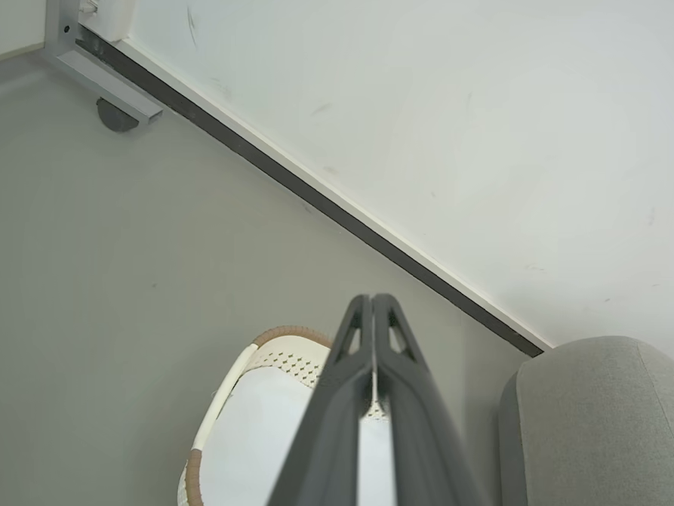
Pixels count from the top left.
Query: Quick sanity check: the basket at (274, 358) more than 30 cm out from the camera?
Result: Yes.
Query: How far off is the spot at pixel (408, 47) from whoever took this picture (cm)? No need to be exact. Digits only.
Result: 62
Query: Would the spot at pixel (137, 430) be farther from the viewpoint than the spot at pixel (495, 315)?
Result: No.
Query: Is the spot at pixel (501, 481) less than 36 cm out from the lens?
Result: No.
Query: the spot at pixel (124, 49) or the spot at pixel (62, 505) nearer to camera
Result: spot at pixel (62, 505)
